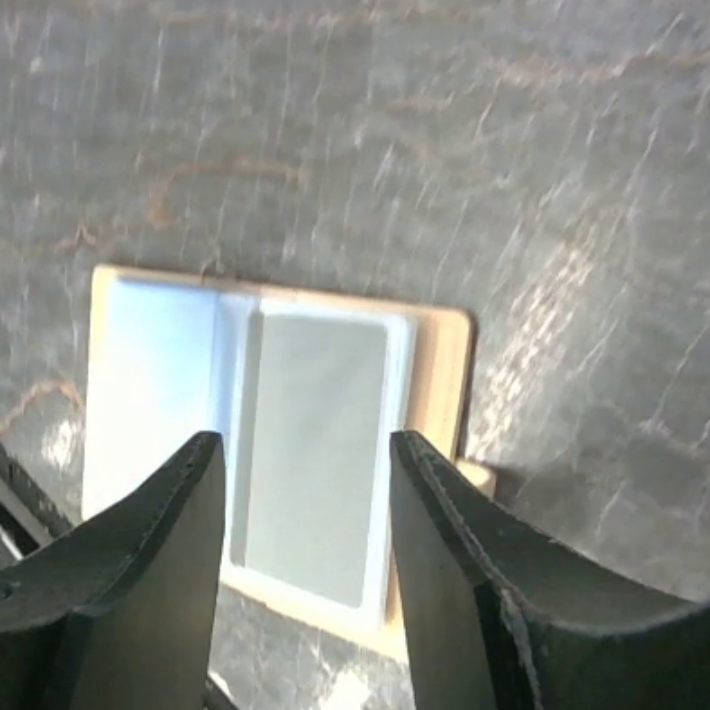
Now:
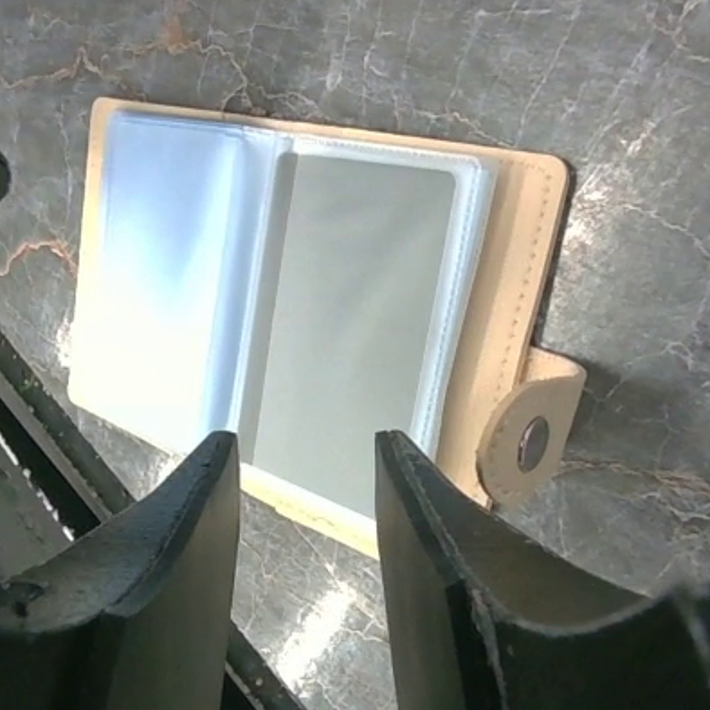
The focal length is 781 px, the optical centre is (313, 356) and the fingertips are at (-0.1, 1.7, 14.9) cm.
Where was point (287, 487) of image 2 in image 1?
[276, 584]
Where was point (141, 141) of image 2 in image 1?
[135, 298]
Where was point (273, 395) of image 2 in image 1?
[257, 507]
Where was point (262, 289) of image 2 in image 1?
[243, 421]
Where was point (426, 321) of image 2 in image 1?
[374, 444]
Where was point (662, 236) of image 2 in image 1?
[543, 370]
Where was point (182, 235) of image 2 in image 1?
[174, 376]
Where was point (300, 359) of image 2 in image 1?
[276, 478]
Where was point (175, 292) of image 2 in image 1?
[170, 423]
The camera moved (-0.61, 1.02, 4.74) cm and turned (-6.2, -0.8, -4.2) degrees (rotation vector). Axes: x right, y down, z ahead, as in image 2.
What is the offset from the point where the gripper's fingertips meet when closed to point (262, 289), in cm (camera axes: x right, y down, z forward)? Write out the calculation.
Match in image 1: (243, 421)
Lens distortion: small
Without the rotation = (243, 421) rotated by (6.2, 0.8, 4.2) degrees = (253, 332)
Parallax in y = 332 - 289 = 43 px
Pixels from centre = 332 - 356 = -24 px
Depth = (focal length * move down - pixels from centre * move ahead) / parallax = (781 * 1.02 - (-24) * 4.74) / 43 = (796.62 - (-113.76)) / 43 = 910.38 / 43 = 21.2 cm
Right of the camera = (x - centre x) * depth / focal length = (262 - 313) * 21.2 / 781 = -1.4 cm
Down from the camera = (y - centre y) * depth / focal length = (289 - 356) * 21.2 / 781 = -1.8 cm
Offset = (right, down, depth) - fingertips = (-1.4, -1.8, 21.2) - (-0.1, 1.7, 14.9) = (-1.3, -3.5, 6.3) cm
Between the fingers? no
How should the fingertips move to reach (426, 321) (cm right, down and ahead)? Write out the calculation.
Match in image 1: (374, 444)
Lens distortion: small
Without the rotation = (374, 444) rotated by (6.2, 0.8, 4.2) degrees = (381, 364)
Parallax in x = 381 - 426 = -45 px
Pixels from centre = 381 - 313 = 68 px
Depth = (focal length * move right - pixels from centre * move ahead) / parallax = (781 * (-0.61) - 68 * 4.74) / (-45) = (-476.41 - 322.32) / (-45) = -798.73 / (-45) = 17.7 cm
Right of the camera = (x - centre x) * depth / focal length = (426 - 313) * 17.7 / 781 = 2.6 cm
Down from the camera = (y - centre y) * depth / focal length = (321 - 356) * 17.7 / 781 = -0.8 cm
Offset = (right, down, depth) - fingertips = (2.6, -0.8, 17.7) - (-0.1, 1.7, 14.9) = (2.7, -2.5, 2.8) cm
Between the fingers? no
